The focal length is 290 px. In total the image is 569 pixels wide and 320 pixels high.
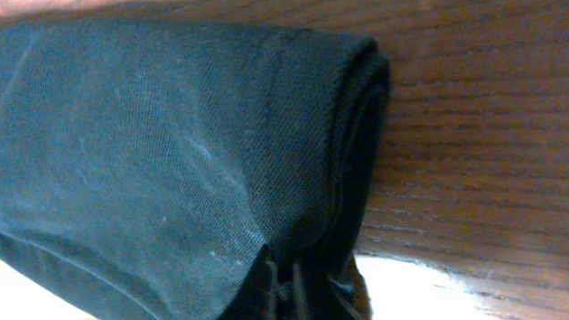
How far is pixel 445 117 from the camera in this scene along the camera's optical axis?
2.81 inches

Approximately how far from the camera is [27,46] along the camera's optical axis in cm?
14.2

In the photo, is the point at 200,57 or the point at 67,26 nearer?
the point at 200,57

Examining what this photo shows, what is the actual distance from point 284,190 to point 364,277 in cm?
4.2

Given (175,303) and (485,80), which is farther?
(175,303)

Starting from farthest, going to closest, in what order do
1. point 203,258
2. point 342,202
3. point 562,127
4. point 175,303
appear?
point 175,303 > point 203,258 > point 342,202 > point 562,127

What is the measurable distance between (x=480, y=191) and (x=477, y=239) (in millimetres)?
14

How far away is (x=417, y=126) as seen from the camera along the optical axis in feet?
0.24

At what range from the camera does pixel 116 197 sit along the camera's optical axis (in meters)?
0.14

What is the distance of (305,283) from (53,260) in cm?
21.9

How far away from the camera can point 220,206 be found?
10.8cm

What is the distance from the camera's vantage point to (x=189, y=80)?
9.6 cm

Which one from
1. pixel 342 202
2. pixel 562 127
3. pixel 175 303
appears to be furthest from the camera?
pixel 175 303

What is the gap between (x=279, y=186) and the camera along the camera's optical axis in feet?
0.27

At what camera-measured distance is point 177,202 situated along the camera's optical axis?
4.68 inches

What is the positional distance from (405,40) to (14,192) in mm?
231

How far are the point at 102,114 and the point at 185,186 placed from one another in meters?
0.05

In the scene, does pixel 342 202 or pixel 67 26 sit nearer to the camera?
pixel 342 202

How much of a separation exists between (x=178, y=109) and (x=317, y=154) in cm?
5.4

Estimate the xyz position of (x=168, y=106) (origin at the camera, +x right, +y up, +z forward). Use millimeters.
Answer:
(-41, 19, 104)

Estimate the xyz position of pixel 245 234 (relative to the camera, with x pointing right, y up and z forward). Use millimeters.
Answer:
(-14, -27, 106)

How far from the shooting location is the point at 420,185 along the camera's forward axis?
0.08 m

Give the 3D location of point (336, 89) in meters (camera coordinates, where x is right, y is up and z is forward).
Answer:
(0.013, 0.017, 0.071)
